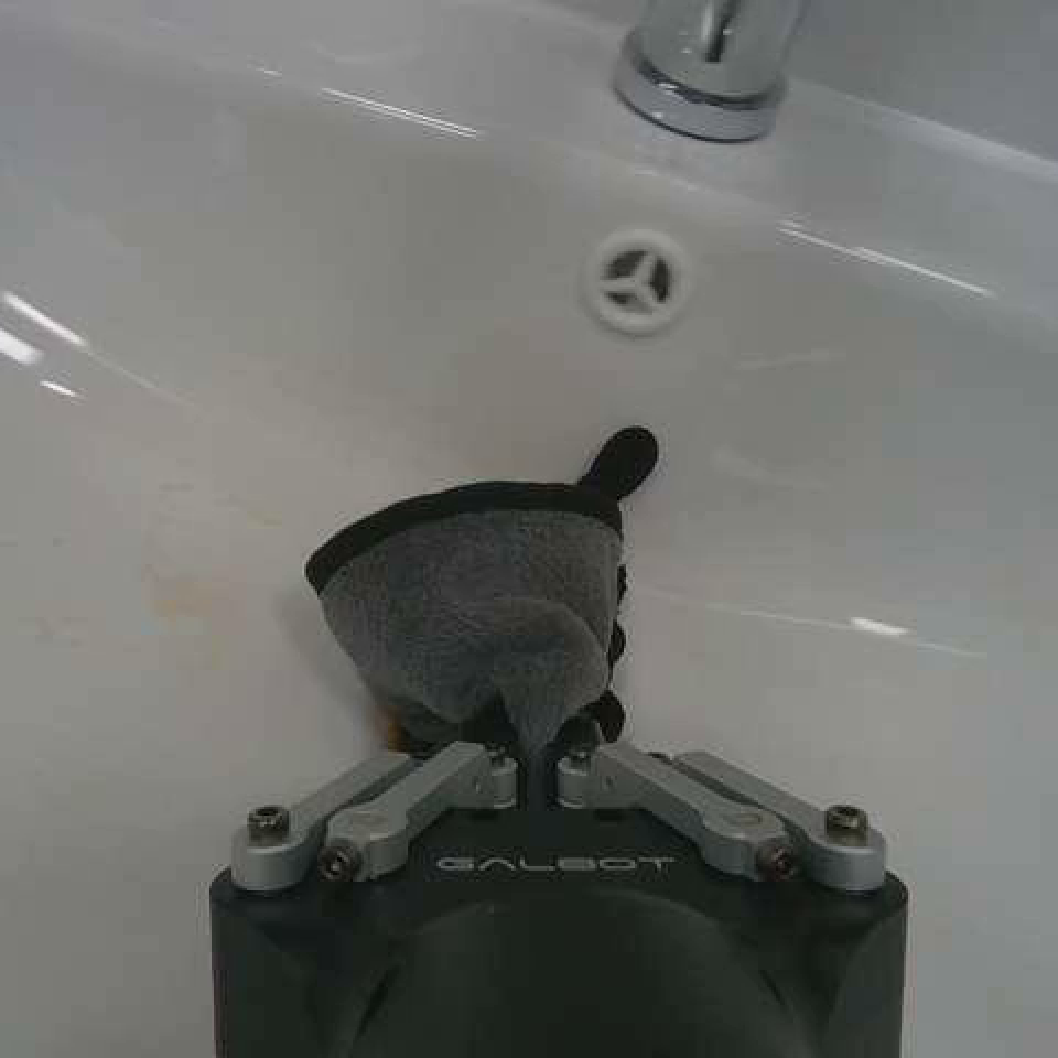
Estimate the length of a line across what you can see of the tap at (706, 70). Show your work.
Real span ~ 4.6 cm
Edges: (616, 70), (785, 70)
Apparent span = 785 - 616 = 169 px
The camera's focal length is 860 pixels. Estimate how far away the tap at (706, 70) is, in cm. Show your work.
Depth = focal length * real span / apparent span = 860 * 4.6 / 169 = 23.4 cm
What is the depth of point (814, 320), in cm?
22.1
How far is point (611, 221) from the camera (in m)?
0.219
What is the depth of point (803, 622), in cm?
25.3
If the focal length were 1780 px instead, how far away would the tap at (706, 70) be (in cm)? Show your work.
Depth = focal length * real span / apparent span = 1780 * 4.6 / 169 = 48.4 cm
